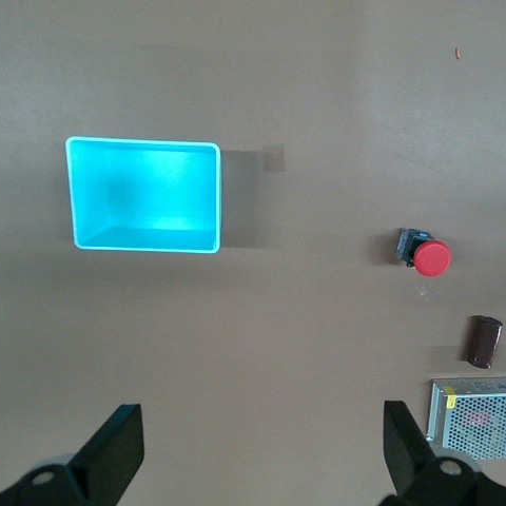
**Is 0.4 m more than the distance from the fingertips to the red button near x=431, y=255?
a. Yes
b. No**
a

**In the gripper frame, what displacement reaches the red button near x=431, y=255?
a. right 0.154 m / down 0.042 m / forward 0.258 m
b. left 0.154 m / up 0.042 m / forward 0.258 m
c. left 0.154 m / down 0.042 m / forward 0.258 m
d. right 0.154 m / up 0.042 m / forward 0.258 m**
d

